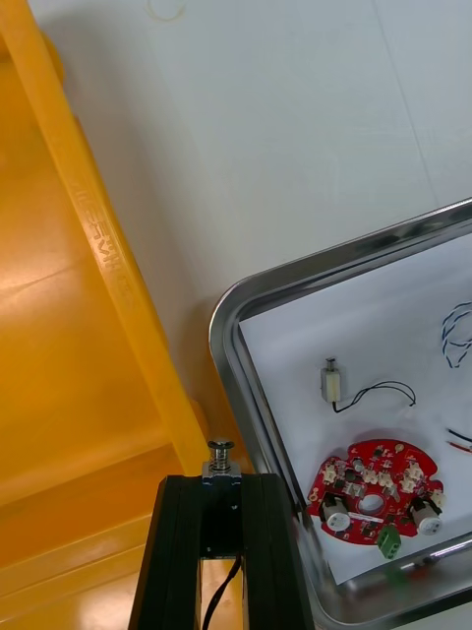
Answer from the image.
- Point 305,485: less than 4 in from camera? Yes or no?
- no
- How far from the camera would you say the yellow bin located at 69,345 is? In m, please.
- Roughly 0.257 m from the viewpoint.
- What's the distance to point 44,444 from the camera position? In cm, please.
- Depth: 26.4 cm.
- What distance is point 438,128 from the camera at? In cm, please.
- Somewhere near 25.1 cm.
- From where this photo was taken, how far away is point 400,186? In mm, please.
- Approximately 254 mm.
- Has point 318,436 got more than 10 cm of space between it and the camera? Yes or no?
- yes
